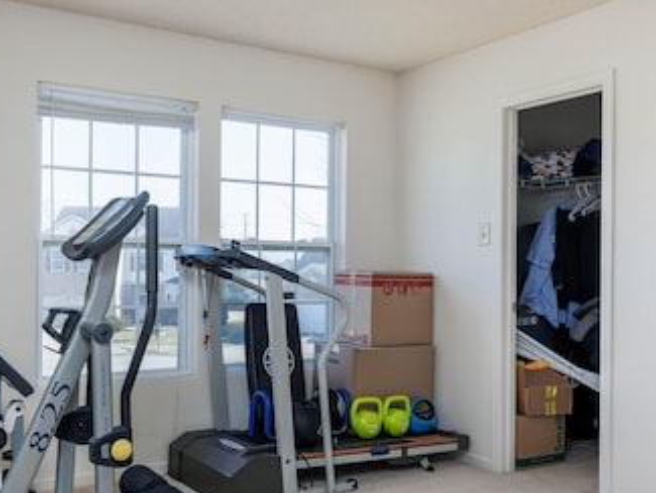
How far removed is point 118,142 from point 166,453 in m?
1.68

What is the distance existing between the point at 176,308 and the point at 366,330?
110 cm

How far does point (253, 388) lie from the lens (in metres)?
3.83

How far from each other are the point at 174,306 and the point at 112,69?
1.29m

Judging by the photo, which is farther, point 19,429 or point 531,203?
point 531,203

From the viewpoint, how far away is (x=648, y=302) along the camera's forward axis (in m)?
3.52

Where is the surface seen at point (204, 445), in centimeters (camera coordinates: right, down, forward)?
(-62, 101, 365)

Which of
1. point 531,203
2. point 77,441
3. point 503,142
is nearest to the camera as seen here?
point 77,441

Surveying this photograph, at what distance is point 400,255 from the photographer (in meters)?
4.87

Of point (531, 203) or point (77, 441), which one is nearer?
point (77, 441)

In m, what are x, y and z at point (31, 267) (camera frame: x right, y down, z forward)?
(-1.44, 0.10, 3.49)

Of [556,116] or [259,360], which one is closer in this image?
[259,360]

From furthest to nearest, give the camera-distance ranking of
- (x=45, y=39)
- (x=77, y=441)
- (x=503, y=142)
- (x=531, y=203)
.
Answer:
(x=531, y=203) → (x=503, y=142) → (x=45, y=39) → (x=77, y=441)

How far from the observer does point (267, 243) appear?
172 inches

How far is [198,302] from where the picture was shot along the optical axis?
4041 mm

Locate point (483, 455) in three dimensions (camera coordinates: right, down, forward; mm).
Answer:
(879, 1197, 4258)

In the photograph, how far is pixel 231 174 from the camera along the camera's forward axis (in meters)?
4.23

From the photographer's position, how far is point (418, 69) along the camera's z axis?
4.77m

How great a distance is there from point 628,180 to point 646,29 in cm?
68

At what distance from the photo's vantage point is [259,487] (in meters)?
3.40

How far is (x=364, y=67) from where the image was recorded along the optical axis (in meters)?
4.73

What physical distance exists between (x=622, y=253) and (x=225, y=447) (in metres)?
2.12

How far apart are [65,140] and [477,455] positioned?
2.86m
